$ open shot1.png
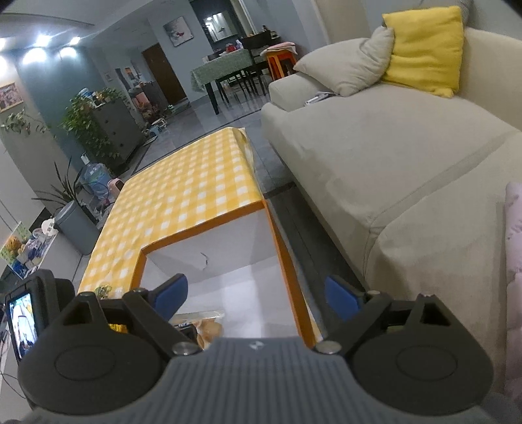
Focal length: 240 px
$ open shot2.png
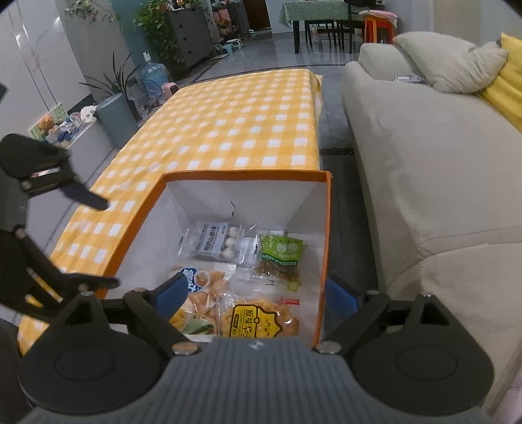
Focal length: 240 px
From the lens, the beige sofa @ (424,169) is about 39.4 centimeters away.
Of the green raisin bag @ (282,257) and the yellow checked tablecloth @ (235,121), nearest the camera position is the green raisin bag.
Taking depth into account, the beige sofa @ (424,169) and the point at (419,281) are 22.5 centimeters apart.
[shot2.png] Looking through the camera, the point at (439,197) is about 34.4 centimeters away.
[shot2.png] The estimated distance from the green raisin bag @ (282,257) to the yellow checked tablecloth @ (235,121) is 44.9 centimeters.
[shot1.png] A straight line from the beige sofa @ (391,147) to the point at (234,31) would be 499.4 centimeters long.
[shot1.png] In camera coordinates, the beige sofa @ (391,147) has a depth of 49.5 centimeters.
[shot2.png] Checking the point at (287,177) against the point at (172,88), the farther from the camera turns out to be the point at (172,88).
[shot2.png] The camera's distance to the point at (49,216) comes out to 113.8 centimeters.
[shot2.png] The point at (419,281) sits 30.9 centimeters from the camera.
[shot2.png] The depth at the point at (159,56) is 233.8 centimeters.
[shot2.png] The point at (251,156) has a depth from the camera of 48.6 centimeters.
